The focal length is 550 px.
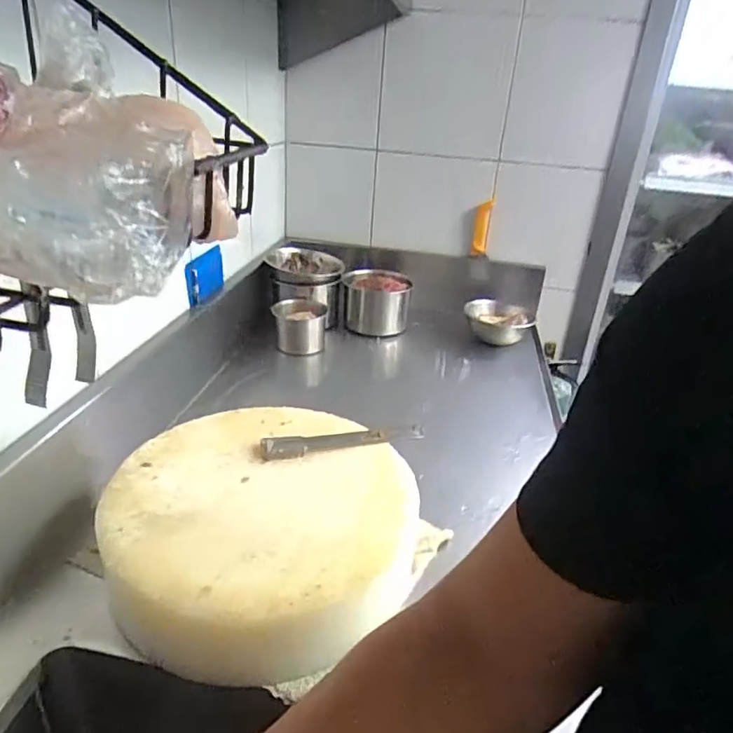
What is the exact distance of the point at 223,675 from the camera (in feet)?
1.754

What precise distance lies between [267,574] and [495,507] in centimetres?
37.6

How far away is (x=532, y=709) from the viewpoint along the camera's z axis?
297 millimetres

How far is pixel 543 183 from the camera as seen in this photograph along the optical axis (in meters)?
1.374

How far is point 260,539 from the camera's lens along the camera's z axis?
0.607m

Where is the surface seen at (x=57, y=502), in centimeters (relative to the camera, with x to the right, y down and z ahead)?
(-39.2, 17.2, 69.8)

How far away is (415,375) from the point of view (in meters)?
1.204

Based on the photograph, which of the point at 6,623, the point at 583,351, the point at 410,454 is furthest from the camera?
the point at 583,351

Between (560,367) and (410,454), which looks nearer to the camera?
(410,454)

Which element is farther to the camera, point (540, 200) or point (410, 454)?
point (540, 200)

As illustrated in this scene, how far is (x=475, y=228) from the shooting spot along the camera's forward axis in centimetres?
140.0

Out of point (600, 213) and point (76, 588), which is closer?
point (76, 588)

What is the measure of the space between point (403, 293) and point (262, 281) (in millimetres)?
323

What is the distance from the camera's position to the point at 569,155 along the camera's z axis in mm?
1352

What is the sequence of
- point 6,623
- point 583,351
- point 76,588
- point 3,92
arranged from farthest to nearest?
1. point 583,351
2. point 76,588
3. point 6,623
4. point 3,92

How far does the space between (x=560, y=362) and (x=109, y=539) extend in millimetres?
1195

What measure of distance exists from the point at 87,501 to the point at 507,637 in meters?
0.611

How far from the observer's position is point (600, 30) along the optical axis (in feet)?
4.093

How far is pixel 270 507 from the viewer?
68.4cm

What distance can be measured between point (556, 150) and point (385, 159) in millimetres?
417

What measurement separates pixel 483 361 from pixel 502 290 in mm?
341

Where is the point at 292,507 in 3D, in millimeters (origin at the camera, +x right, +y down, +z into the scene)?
(-91, 174, 679)

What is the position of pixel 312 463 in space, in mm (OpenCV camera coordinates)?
(-70, 127, 723)
